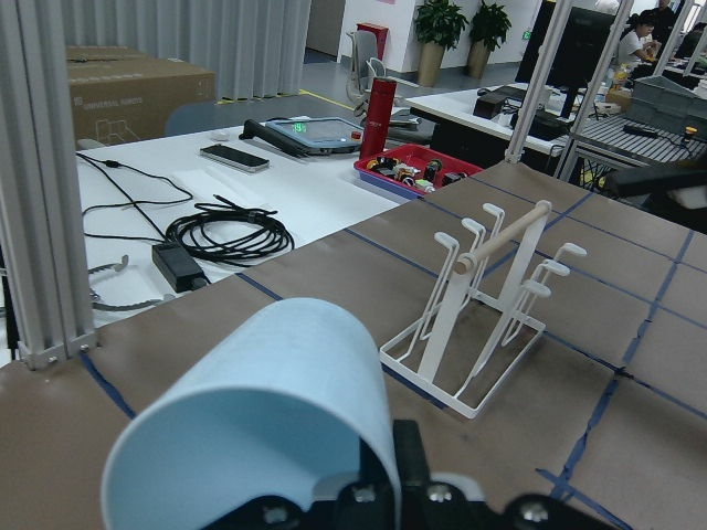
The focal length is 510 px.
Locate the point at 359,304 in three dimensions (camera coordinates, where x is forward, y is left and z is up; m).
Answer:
(0.706, -0.005, -0.051)

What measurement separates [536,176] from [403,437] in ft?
4.284

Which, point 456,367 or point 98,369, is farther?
point 456,367

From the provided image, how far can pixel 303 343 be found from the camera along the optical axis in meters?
0.140

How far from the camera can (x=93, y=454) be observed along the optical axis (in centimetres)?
44.4

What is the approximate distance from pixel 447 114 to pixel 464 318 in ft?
5.111

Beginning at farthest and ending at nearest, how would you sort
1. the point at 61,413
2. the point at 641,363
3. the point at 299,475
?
1. the point at 641,363
2. the point at 61,413
3. the point at 299,475

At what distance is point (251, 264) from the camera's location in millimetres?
877

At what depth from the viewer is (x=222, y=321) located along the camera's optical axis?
62.6 cm

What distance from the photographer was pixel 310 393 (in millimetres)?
116

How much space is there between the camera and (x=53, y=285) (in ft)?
1.552

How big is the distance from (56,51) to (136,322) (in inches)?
12.18

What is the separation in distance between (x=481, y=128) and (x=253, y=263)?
1.394 metres

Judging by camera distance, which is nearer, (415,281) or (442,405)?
(442,405)

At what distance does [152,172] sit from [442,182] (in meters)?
0.710

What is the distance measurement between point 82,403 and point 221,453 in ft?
1.330

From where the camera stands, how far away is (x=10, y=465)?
0.422 meters

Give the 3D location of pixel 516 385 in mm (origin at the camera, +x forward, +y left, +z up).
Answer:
(619, -193, -143)

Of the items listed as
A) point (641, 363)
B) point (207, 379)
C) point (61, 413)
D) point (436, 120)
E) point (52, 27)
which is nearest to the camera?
point (207, 379)

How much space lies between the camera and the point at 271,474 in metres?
0.162

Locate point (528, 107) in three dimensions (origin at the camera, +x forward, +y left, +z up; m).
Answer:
(1.304, -0.439, 0.407)

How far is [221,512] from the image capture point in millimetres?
146

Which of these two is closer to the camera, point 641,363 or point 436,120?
point 641,363
